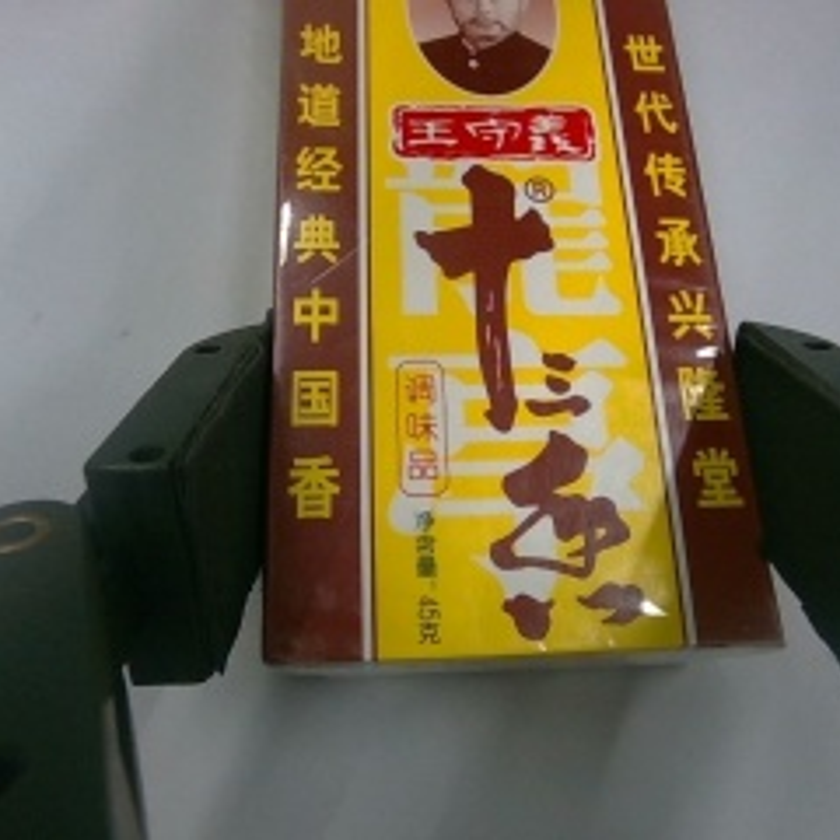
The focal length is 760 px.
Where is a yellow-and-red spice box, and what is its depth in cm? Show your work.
Pixel: (512, 516)
Edges: (274, 332), (726, 332)
Span in pixels = 726 - 274 = 452 px
Real span ≈ 5.4 cm
Distance from the camera = focal length * real span / span in pixels = 760 * 5.4 / 452 = 9.1 cm
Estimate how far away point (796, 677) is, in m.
0.112
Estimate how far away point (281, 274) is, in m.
0.090
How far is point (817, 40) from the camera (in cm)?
15.6
